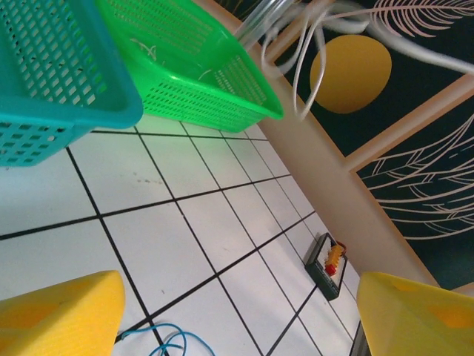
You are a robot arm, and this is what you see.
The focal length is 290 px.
Query: Quick one: lateral offset from the jaws to the black connector block @ column 324, row 282 (centimeters)?
Result: right by 13.9 centimeters
Query: How much does the wrist need to advance for the fingertips to be even with the black connector block @ column 324, row 282 (centimeters)?
Result: approx. 27.9 centimeters
